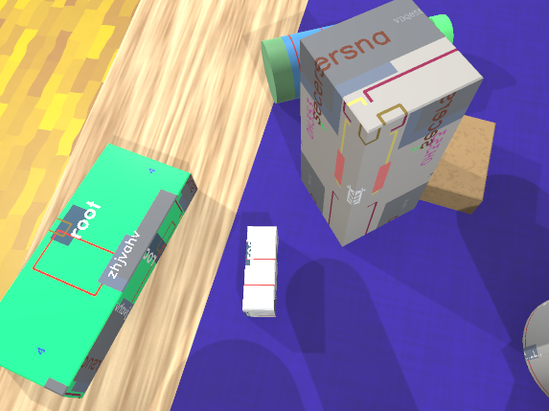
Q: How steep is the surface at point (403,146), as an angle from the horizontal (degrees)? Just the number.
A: 90
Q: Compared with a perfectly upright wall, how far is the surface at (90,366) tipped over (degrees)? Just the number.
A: 0
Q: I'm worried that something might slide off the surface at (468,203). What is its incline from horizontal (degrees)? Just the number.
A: 90
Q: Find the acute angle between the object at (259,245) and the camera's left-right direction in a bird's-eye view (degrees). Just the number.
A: 88
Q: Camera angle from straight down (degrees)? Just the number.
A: 24
